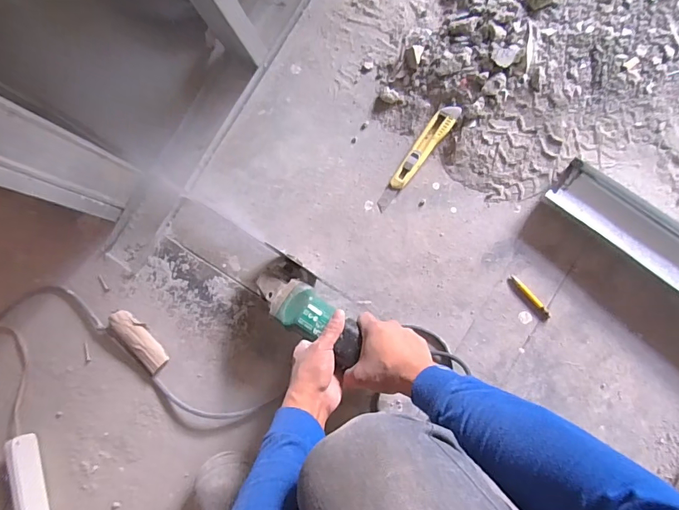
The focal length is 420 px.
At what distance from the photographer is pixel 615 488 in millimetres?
288

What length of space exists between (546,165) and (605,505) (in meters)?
0.480

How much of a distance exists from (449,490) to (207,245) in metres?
0.539

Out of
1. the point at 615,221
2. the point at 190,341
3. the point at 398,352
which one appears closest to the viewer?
the point at 398,352

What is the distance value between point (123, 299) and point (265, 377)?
0.935ft

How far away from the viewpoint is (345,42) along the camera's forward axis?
722 mm

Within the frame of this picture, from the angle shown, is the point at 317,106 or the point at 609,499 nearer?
the point at 609,499

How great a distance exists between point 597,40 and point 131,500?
103.4 cm

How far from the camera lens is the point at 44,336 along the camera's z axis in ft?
2.454

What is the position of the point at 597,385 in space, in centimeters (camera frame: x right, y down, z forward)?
(36.9, 18.6, 58.0)

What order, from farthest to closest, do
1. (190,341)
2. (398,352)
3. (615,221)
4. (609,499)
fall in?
1. (190,341)
2. (615,221)
3. (398,352)
4. (609,499)

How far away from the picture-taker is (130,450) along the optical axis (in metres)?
0.704

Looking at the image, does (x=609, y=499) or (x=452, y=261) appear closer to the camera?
(x=609, y=499)

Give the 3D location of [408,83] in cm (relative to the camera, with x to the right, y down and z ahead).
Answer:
(11.3, -27.7, 68.0)

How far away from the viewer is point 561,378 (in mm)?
591

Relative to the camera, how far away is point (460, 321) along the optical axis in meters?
0.629

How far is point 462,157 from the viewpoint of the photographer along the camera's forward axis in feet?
2.137

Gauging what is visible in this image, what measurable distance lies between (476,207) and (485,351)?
22.1 centimetres

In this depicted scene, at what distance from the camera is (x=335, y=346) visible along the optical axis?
0.568 meters

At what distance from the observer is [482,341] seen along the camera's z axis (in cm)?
62.0

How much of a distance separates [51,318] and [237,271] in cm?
34.3

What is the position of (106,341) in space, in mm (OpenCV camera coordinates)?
(-395, 147, 727)
